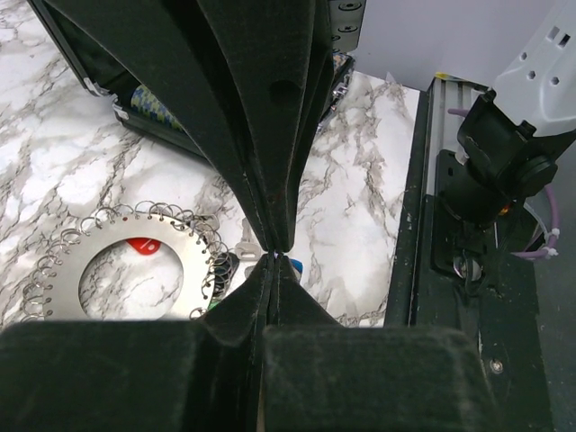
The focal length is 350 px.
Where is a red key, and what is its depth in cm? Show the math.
Location: (147, 247)
Edges: (127, 241), (157, 249)
Apparent size = √((157 - 127)² + (249 - 241)²) = 31 px
Real size ≈ 3.0 cm
Depth = focal length × real size / apparent size = 350 × 3.0 / 31 = 33.9 cm
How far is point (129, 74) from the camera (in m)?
0.42
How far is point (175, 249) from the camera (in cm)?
32.6
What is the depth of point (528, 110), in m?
0.28
